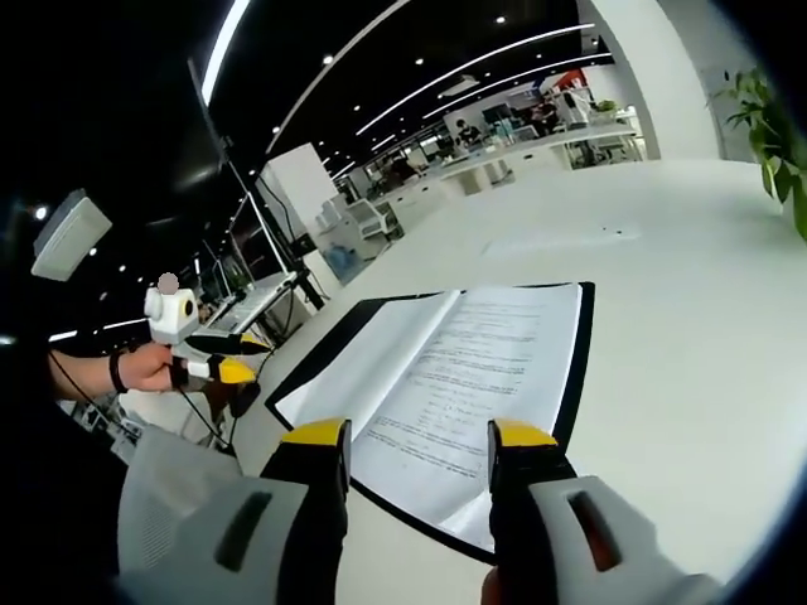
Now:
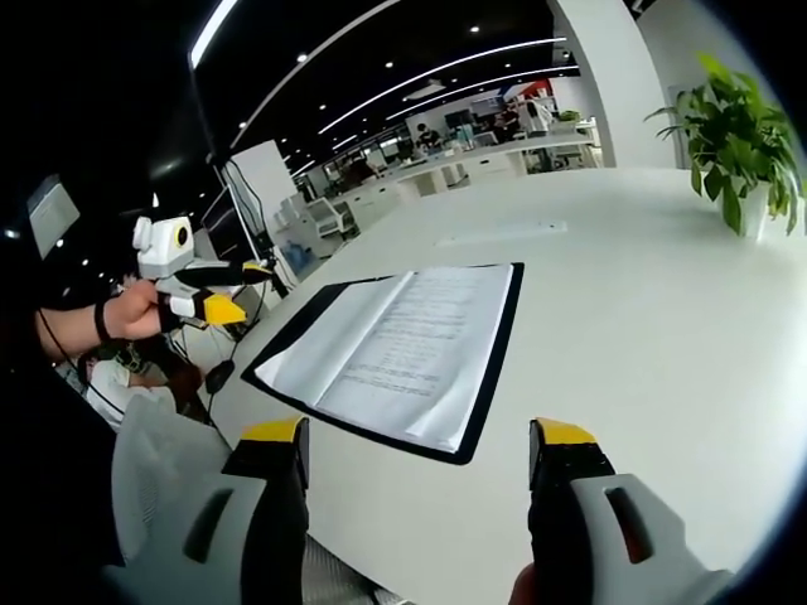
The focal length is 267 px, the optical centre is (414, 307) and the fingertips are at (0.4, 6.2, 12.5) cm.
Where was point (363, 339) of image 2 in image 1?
[400, 378]
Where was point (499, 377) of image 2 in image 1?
[572, 436]
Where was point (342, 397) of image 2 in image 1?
[369, 461]
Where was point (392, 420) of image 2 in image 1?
[427, 505]
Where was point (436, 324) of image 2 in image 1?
[489, 370]
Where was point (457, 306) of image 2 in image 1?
[515, 345]
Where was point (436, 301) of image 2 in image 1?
[489, 336]
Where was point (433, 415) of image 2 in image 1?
[478, 504]
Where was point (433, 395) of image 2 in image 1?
[478, 476]
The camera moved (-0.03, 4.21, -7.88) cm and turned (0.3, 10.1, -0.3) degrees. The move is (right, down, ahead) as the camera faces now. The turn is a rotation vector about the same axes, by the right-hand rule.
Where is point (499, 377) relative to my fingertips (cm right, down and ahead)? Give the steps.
In image 1: (572, 436)
Lens distortion: too large to triangulate
Estimated depth: about 24.5 cm
Right of the camera: about 8.4 cm
Down from the camera: about 6.8 cm
From the fingertips = (right, down, depth) - fingertips = (8.4, 6.8, 24.5) - (0.4, 6.2, 12.5) = (8.0, 0.6, 12.0) cm
Would the fingertips close on that exact spot? no
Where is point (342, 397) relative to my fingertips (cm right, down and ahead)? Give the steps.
In image 1: (369, 461)
Lens distortion: too large to triangulate
Estimated depth: about 29.1 cm
Right of the camera: about -8.4 cm
Down from the camera: about 10.5 cm
From the fingertips = (right, down, depth) - fingertips = (-8.4, 10.5, 29.1) - (0.4, 6.2, 12.5) = (-8.8, 4.3, 16.6) cm
Would the fingertips close on that exact spot? no
